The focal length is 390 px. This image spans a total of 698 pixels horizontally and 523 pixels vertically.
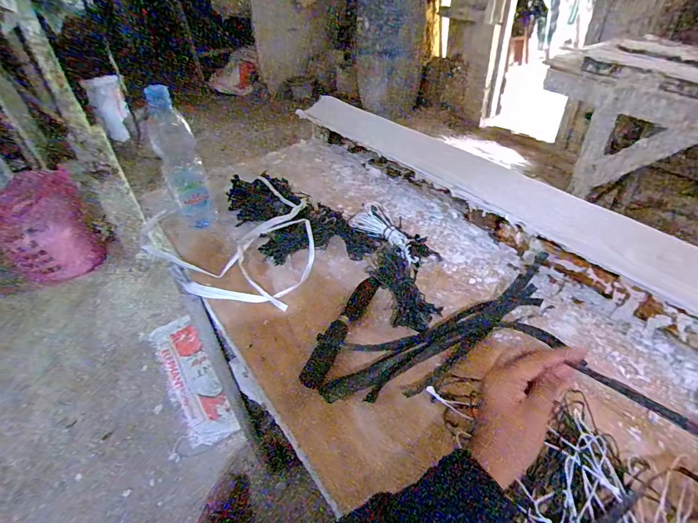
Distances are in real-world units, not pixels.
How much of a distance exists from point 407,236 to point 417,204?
0.156 meters

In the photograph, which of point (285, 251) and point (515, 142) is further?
point (515, 142)

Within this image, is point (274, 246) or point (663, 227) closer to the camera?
point (274, 246)

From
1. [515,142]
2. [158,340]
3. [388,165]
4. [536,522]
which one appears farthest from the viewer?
[515,142]

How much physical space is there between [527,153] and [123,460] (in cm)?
251.8

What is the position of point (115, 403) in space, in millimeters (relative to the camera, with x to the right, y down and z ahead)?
(-765, 464, 1278)

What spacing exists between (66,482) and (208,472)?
1.261 feet

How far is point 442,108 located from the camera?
267.7 centimetres

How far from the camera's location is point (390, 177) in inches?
32.03

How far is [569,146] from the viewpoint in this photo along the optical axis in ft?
7.530

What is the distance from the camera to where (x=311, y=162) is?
2.856 ft

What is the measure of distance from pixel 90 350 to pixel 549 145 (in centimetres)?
257.9

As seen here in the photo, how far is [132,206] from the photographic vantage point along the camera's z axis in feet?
5.565

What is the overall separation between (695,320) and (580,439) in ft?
0.760

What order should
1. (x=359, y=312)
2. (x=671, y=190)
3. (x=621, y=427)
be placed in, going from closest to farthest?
(x=621, y=427) < (x=359, y=312) < (x=671, y=190)

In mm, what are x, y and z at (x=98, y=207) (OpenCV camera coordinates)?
(-1020, -218, 1591)

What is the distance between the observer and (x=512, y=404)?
1.065 ft

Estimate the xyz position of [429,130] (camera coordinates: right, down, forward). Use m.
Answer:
(0.554, -0.904, 2.692)

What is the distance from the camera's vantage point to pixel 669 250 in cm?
53.0

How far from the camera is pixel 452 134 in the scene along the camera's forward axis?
2622mm

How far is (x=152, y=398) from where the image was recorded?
1281 mm

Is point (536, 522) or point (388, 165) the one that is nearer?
point (536, 522)

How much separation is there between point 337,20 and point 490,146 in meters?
1.297
